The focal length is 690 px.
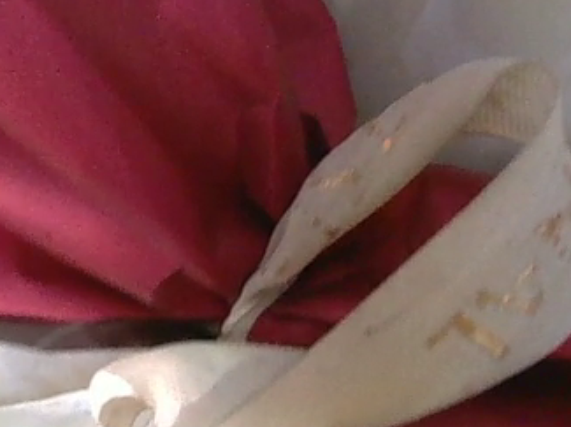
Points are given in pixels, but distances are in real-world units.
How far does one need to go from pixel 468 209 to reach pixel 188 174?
3.9 centimetres

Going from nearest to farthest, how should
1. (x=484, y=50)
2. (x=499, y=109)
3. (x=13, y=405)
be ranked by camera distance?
(x=499, y=109)
(x=484, y=50)
(x=13, y=405)

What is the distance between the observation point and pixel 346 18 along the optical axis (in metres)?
0.136

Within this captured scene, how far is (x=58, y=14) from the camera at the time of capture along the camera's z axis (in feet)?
0.252

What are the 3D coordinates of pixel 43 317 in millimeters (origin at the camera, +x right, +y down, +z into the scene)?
(-40, 17, 112)

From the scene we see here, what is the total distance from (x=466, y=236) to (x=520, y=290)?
0.010 metres

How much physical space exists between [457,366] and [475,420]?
11mm

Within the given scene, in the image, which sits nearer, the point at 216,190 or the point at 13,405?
the point at 216,190

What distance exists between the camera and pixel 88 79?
8.1 centimetres

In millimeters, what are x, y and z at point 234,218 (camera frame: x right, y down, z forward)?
(-8, 1, 106)

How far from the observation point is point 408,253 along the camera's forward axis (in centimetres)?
9.8

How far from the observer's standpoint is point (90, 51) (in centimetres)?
8.1

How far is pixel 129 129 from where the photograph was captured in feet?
0.286

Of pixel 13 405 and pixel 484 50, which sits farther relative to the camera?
pixel 13 405

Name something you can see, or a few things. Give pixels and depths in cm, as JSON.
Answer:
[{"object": "knot", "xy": [146, 399], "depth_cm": 11.8}]

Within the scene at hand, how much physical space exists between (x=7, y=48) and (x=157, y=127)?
2.3 cm

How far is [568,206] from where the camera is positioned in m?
0.079

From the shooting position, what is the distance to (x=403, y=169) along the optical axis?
0.094 meters
